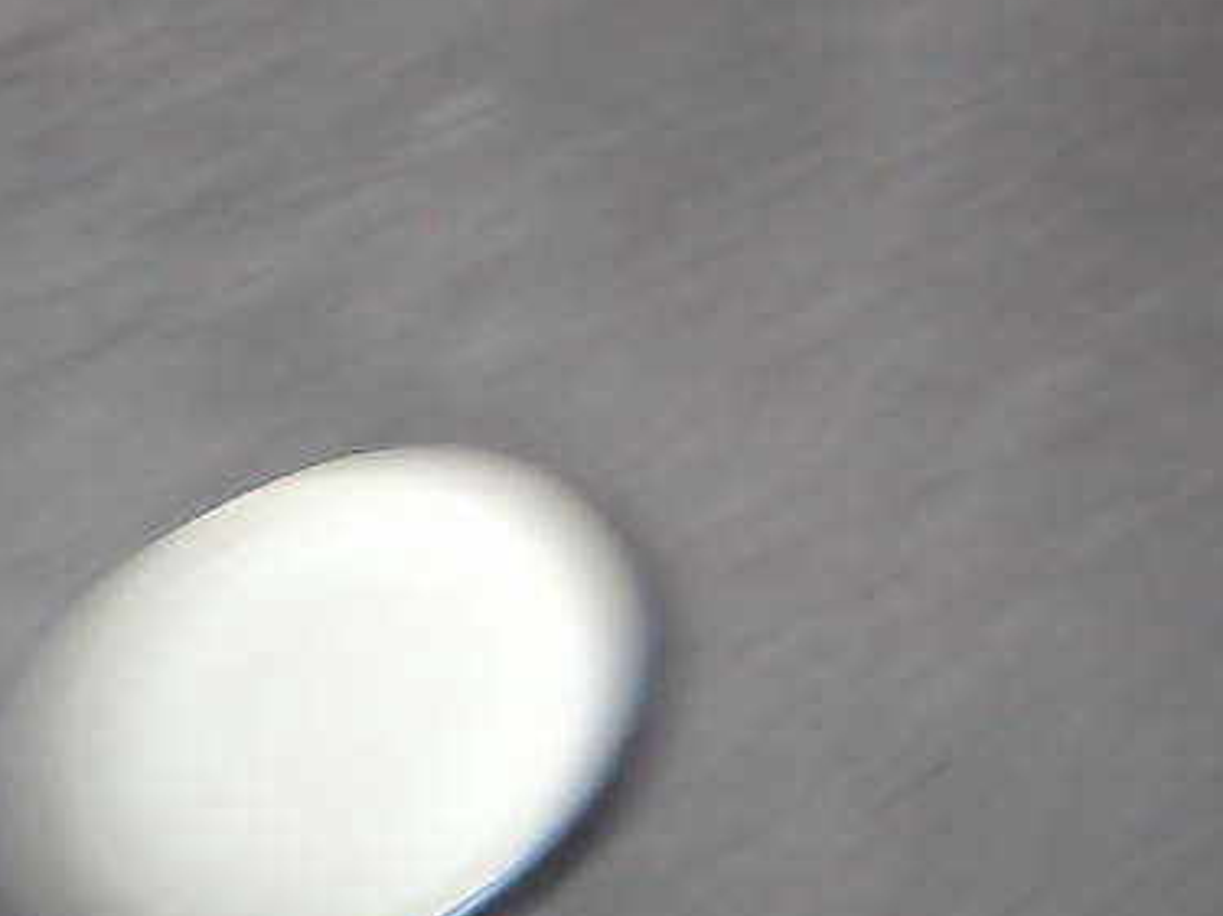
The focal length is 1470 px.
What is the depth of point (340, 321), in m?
0.675
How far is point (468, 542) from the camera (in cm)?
56.2
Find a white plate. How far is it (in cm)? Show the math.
Pixel: (314, 718)
Endpoints: (18, 907), (622, 545)
Size in the image = √((622 − 18)² + (907 − 545)²) = 704 px
Physical size ≈ 25.2 cm
Distance = focal length × physical size ÷ size in the image = 1470 × 25.2 ÷ 704 = 52.6 cm
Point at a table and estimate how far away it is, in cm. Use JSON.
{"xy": [1188, 458], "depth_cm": 54.5}
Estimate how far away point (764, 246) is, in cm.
65.5
